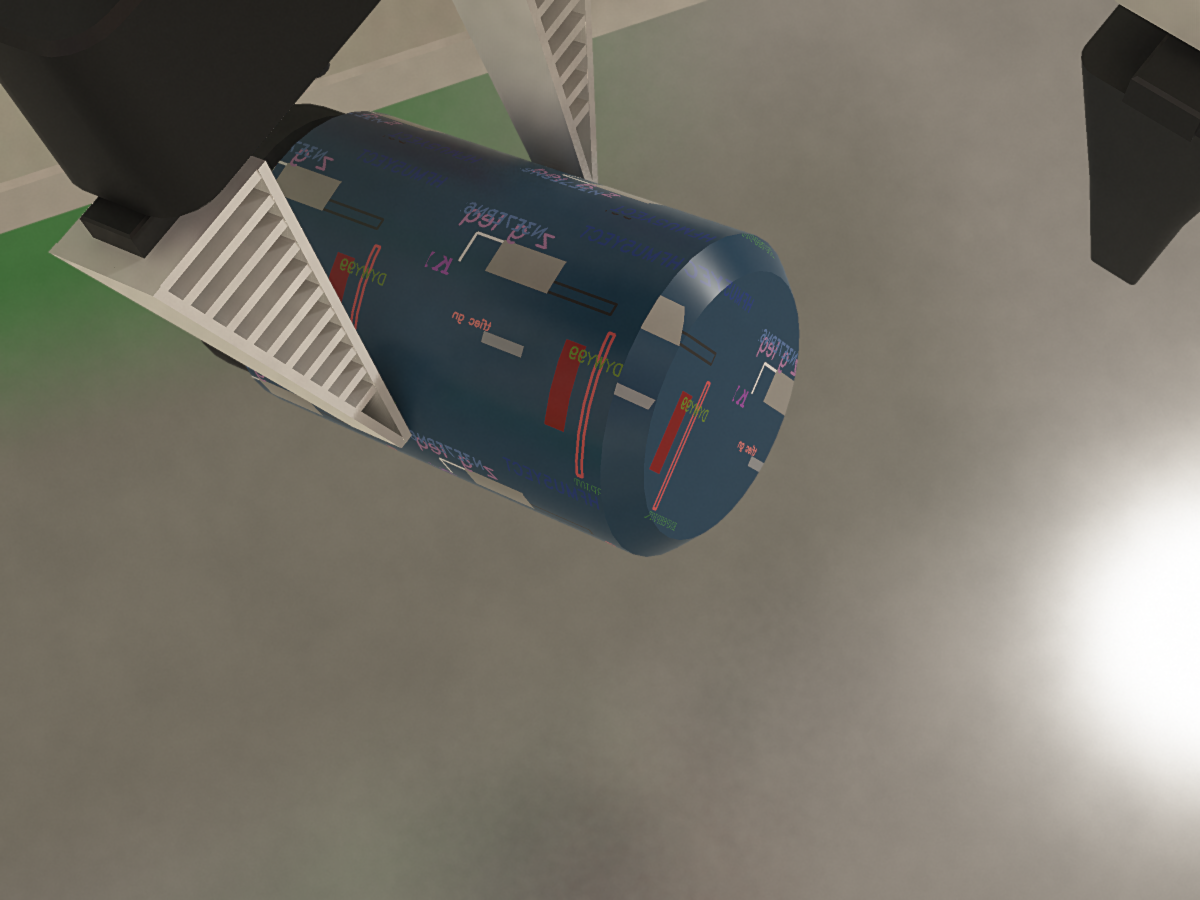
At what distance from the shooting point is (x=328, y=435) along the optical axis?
1.316m

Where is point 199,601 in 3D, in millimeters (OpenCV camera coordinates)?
(-267, 101, 1282)

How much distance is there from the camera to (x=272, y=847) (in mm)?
1237

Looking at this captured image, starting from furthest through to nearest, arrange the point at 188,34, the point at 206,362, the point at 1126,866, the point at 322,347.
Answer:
the point at 206,362, the point at 1126,866, the point at 322,347, the point at 188,34

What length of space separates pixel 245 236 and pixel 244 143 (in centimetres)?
2.1

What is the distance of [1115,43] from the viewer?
0.256 metres

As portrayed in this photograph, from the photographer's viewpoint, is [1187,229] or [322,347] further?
[1187,229]

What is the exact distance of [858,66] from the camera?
1.401 metres

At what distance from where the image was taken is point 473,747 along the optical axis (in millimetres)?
1256

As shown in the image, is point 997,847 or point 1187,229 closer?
point 997,847

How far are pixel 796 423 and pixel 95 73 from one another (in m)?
1.056

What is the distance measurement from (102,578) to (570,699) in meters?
0.324

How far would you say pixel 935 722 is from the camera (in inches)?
49.78

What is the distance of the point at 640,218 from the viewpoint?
384 millimetres

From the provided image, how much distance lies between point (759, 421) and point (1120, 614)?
94.2 centimetres

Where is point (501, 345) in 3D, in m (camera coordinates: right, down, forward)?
(-0.019, -0.021, 0.377)

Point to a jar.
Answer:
[545, 324]

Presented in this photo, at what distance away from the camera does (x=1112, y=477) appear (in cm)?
131.4
